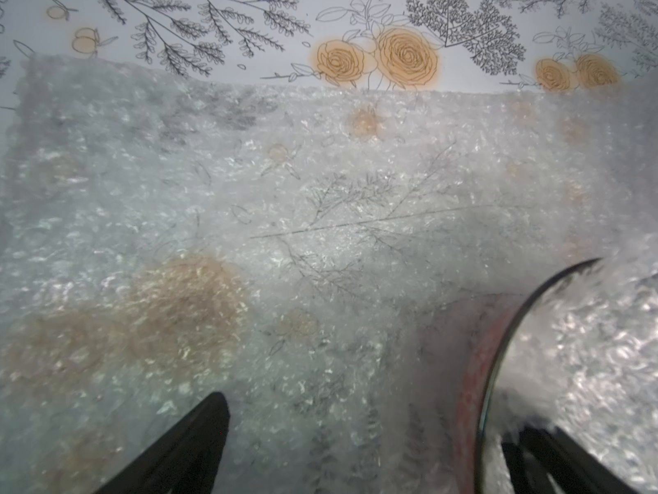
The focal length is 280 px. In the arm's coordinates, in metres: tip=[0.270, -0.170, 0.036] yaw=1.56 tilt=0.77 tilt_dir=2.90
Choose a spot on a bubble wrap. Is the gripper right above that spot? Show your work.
Bubble wrap: pixel (276, 245)
Going straight down, the gripper lands at: (347, 389)
Offset right in the picture ≈ -0.033 m
Offset up in the picture ≈ 0.057 m
Picture right, in the arm's axes = (cos(yaw), sin(yaw)) = (cos(1.56), sin(1.56)) = (0.011, 1.000)
Picture up, in the arm's axes = (-sin(yaw), cos(yaw)) = (-1.000, 0.011)
Move = offset right * picture right + offset up * picture up = -0.033 * (0.011, 1.000) + 0.057 * (-1.000, 0.011) = (-0.057, -0.032) m
Goal = tip + move = (0.270, -0.170) + (-0.057, -0.032) = (0.213, -0.202) m
Length of the move = sqrt((-0.057)^2 + (-0.032)^2) = 0.065 m
Lined up (within 0.02 m)? 0.065 >= 0.02, so no
